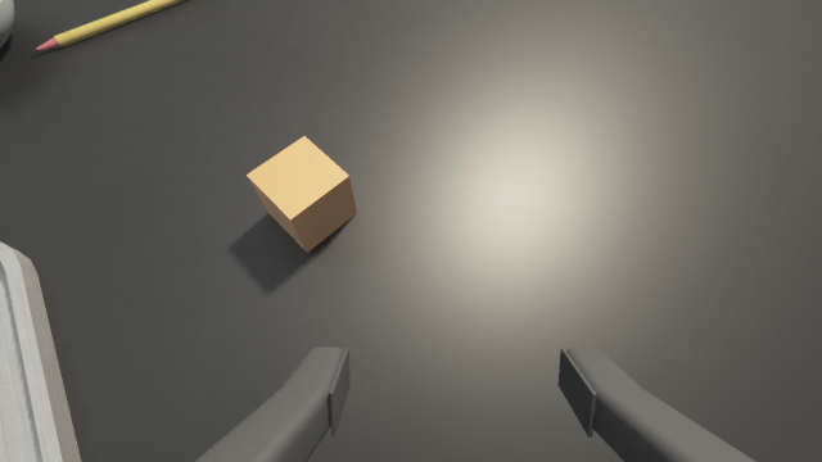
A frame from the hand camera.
Prompt: How far apart are the jaw tips and the pen? (in m) Just the number.
Response: 0.358

Prompt: How far apart are the jaw tips and the surface at <230, 389>? (in m) Just the number.
Response: 0.130

Prompt: How far apart are the jaw tips and the cube? (in m) Just the number.
Response: 0.122

Prompt: How far apart are the jaw tips and the surface at <81, 146>? (in m) Just the number.
Response: 0.275

Prompt: How far apart are the jaw tips and the surface at <525, 303>? (in m) Just the number.
Response: 0.113

